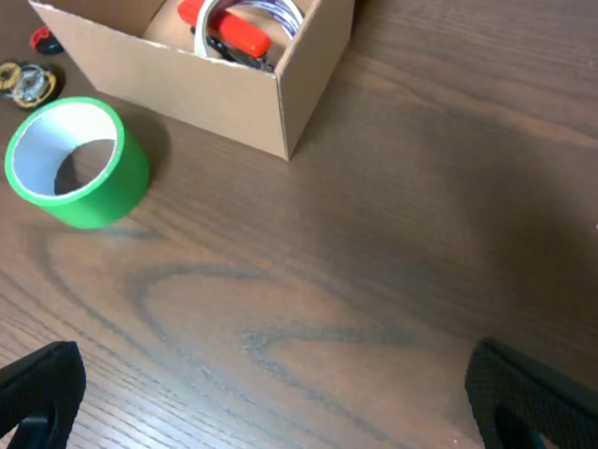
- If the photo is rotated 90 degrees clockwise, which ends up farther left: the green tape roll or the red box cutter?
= the green tape roll
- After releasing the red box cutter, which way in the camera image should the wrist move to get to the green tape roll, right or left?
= left
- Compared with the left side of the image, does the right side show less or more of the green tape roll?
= less
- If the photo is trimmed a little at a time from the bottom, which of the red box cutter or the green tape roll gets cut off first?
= the green tape roll
